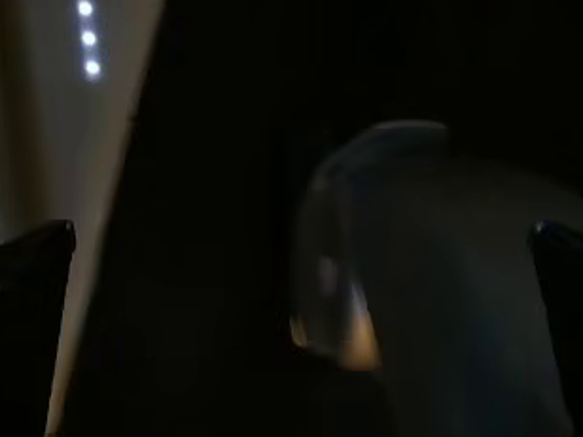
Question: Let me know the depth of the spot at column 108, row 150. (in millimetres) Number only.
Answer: 581

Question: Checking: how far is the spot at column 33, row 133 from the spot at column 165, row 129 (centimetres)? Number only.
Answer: 10.3

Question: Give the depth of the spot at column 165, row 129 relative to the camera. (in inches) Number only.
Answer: 22.8

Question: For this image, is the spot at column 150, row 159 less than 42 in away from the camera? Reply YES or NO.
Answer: YES

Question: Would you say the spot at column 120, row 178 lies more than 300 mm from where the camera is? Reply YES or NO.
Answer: YES

